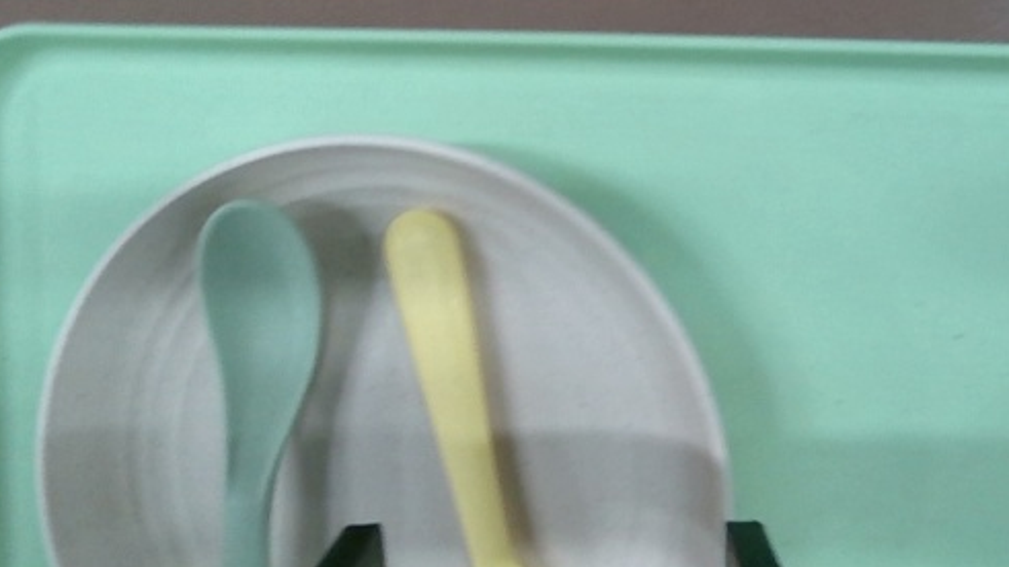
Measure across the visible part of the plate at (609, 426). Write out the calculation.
Real span ≈ 19.8 cm
Edge pixels: (40, 445), (722, 445)
Span in pixels = 722 − 40 = 682 px
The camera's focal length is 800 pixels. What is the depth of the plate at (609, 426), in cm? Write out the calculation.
Distance = focal length × real span ÷ span in pixels = 800 × 19.8 ÷ 682 = 23.2 cm
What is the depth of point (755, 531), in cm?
14.9
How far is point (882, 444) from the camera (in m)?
0.225
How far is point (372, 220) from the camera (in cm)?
23.2
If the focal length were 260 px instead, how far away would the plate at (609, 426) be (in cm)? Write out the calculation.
Distance = focal length × real span ÷ span in pixels = 260 × 19.8 ÷ 682 = 7.5 cm
